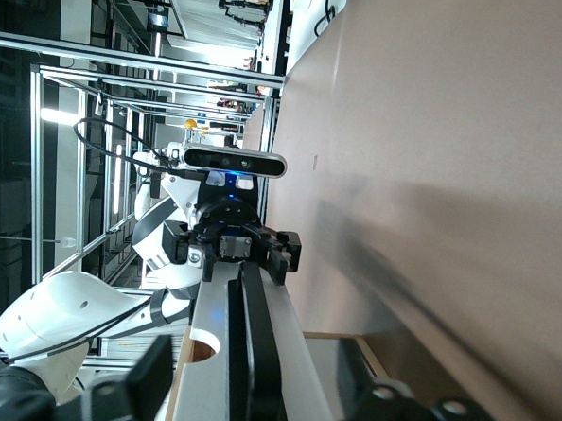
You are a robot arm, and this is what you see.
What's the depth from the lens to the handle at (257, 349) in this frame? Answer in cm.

19.0

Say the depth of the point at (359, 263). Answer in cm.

46.0

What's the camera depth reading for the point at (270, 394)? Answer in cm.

17.1

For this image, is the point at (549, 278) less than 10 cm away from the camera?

No.

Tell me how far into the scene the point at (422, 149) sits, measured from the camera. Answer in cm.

33.7

